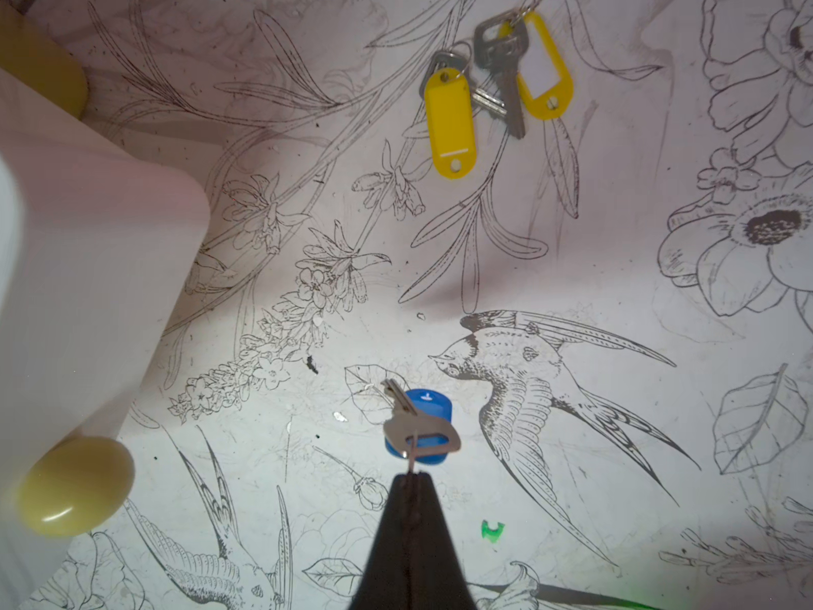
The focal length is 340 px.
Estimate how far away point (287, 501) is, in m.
0.220
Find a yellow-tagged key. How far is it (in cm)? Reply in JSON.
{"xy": [447, 87], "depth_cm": 16.9}
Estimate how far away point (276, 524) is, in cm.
22.3
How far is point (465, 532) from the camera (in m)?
0.206
